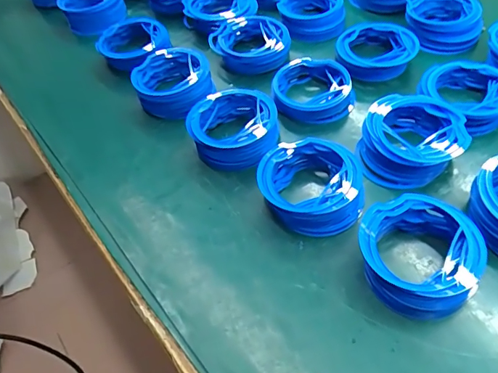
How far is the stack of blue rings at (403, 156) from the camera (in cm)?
46.0
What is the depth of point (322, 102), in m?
0.518
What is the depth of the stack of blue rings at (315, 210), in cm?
43.3
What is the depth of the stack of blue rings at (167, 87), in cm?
55.1
